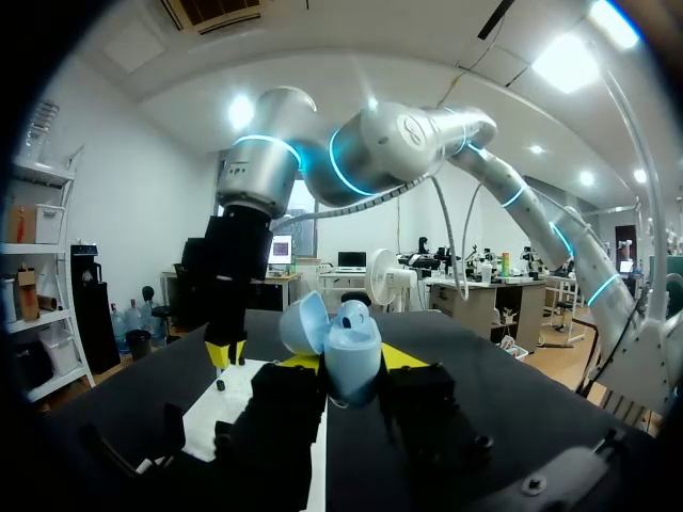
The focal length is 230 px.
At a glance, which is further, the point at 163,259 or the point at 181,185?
the point at 181,185

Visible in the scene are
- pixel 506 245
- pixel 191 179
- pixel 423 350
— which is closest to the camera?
pixel 423 350

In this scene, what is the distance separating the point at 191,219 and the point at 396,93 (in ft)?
9.394

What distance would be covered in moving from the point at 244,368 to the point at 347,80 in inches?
84.86

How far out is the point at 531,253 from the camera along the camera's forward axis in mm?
1381

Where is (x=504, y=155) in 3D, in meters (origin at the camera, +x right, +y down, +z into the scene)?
(2.184, -1.512, 2.403)

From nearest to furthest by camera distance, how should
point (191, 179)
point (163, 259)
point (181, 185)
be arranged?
1. point (163, 259)
2. point (181, 185)
3. point (191, 179)

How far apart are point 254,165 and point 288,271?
2.272 meters

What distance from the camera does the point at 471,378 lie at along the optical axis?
0.884 feet

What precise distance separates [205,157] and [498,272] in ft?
12.653

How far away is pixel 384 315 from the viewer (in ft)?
2.180

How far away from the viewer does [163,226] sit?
1.892 m

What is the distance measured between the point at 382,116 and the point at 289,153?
11.7 centimetres

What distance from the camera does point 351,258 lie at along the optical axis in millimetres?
2286

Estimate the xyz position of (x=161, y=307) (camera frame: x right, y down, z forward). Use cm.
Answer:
(-187.1, 46.3, 158.8)

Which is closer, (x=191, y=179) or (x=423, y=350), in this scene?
(x=423, y=350)

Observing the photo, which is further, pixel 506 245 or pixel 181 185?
pixel 506 245

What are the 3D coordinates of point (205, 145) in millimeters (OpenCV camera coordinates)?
(-2010, -1586, 2306)

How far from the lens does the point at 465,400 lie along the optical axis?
0.216 meters

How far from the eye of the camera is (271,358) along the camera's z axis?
34.4 centimetres

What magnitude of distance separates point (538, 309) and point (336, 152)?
6.540 ft

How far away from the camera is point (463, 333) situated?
47.1 cm

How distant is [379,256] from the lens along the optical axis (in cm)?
121.2
